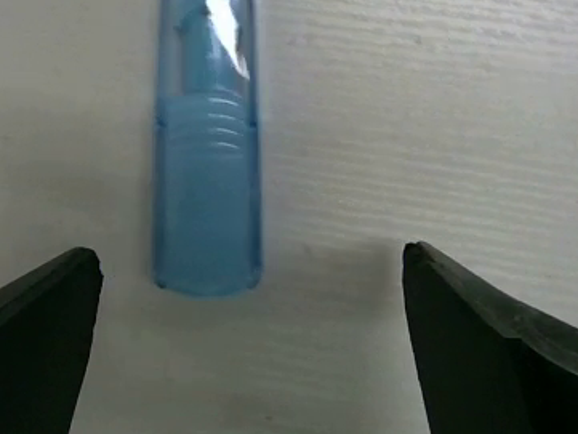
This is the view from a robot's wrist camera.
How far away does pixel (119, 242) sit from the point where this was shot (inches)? 6.3
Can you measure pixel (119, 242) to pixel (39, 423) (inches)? 2.3
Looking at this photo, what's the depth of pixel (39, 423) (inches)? 4.4
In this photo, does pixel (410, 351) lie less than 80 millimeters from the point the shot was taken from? No.
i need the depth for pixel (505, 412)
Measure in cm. 8.7
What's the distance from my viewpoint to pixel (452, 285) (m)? 0.113
